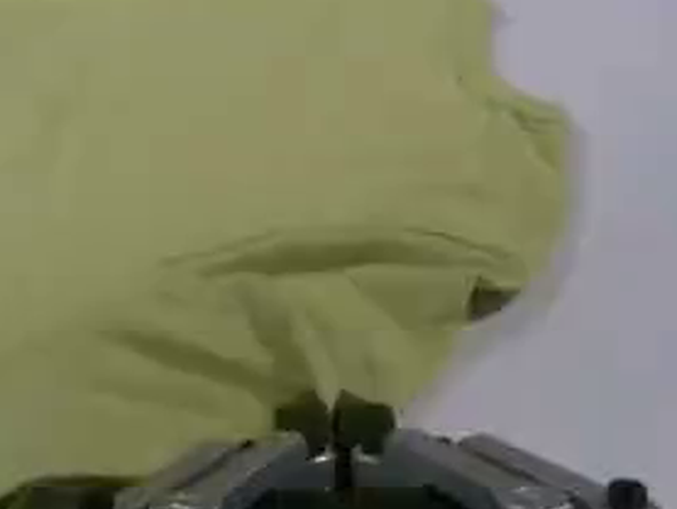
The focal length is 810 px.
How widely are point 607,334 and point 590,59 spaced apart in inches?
8.38

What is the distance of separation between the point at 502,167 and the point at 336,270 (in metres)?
0.098

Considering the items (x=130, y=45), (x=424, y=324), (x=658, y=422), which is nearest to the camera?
(x=658, y=422)

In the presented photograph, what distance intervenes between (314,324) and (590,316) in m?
0.090

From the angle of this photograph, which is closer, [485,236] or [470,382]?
[470,382]

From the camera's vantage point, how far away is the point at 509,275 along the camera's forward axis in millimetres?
278

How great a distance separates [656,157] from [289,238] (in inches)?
6.51

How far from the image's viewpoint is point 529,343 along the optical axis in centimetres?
25.7

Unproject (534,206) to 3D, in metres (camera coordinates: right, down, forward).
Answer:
(0.075, -0.018, 0.314)

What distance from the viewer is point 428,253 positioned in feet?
0.925

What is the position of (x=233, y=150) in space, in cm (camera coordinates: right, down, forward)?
(-4.6, -4.5, 35.3)

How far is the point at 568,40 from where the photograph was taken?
0.442 m

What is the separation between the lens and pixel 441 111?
37.1 cm

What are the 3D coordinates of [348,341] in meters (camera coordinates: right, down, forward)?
(0.003, 0.027, 0.250)

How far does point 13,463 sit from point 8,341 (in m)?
0.054

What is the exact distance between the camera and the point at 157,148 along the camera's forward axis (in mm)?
356

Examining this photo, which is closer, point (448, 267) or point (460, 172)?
point (448, 267)

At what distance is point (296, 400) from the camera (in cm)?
23.7

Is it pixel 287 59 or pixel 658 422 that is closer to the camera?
pixel 658 422

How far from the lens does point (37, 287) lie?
0.280 meters

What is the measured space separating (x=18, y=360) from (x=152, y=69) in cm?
21.1

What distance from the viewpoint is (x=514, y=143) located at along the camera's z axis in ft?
1.145

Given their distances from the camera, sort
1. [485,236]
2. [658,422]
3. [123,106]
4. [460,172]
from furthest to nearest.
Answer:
[123,106]
[460,172]
[485,236]
[658,422]
